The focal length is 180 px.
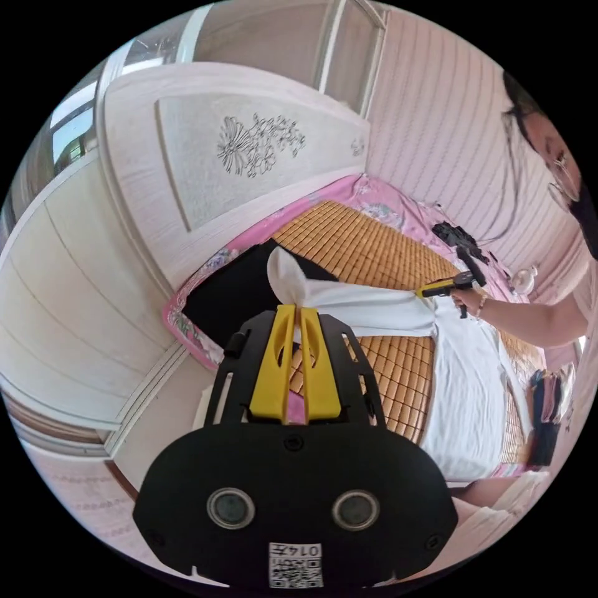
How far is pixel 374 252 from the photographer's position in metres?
0.73

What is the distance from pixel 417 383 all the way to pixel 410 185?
2.23 meters

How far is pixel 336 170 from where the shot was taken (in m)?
1.10

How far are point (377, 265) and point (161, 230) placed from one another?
2.576 ft

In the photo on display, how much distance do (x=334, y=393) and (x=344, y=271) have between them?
1.974 feet

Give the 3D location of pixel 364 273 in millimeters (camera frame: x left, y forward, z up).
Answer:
(-244, 639, 122)

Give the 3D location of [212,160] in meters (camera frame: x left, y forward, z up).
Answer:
(0.265, 0.375, 0.433)

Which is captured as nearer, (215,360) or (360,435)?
(360,435)

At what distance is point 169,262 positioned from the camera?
454mm

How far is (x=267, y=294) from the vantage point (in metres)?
0.46

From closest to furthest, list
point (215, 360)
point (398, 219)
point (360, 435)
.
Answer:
point (360, 435)
point (215, 360)
point (398, 219)

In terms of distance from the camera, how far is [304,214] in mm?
837

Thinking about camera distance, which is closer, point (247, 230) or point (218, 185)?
point (218, 185)

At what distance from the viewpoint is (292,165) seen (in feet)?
2.27

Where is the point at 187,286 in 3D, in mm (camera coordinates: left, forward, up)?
(379, 512, 62)

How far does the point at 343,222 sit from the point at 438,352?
2.436ft

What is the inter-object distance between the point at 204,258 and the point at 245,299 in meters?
0.29

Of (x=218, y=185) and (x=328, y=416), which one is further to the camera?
(x=218, y=185)

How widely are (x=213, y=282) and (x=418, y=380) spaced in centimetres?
65.3

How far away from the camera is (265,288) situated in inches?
18.43

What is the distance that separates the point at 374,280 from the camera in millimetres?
630

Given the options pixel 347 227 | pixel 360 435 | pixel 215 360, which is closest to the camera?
pixel 360 435

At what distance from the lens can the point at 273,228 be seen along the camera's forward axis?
0.73 metres
